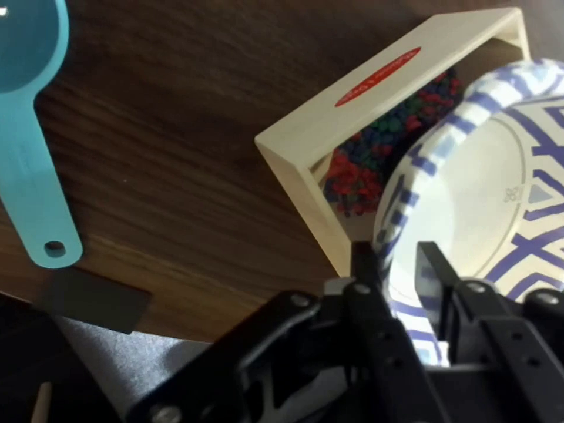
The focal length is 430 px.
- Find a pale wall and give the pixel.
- The camera can't see the pale wall from here.
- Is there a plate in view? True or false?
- True.
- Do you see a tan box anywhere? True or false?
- True.
